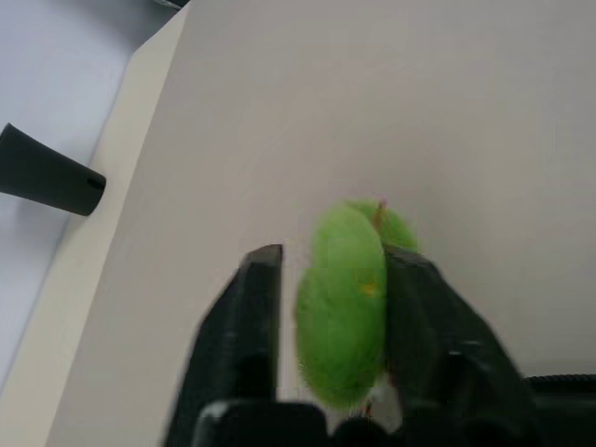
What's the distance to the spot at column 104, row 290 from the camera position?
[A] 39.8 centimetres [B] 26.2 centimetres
[A]
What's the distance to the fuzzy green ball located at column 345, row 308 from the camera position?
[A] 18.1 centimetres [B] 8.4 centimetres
[B]
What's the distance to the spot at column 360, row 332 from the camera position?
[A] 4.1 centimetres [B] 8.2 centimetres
[B]
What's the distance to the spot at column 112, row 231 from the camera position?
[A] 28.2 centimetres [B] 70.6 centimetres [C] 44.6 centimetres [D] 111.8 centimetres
[C]
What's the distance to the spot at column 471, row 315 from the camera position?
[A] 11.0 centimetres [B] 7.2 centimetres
[B]
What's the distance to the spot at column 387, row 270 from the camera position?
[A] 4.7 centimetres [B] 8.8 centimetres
[B]
